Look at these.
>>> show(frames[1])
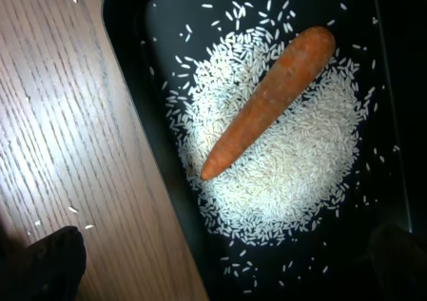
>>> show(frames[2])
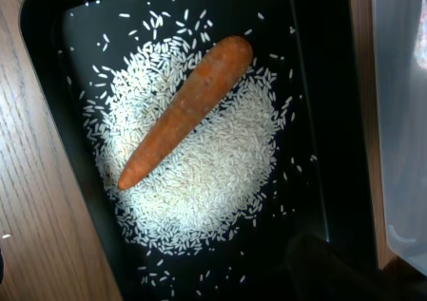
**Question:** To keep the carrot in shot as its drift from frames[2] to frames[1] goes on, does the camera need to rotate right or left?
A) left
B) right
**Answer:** B

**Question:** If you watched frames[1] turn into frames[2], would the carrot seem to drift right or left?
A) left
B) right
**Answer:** A

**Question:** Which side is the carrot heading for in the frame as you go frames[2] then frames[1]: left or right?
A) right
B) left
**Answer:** A

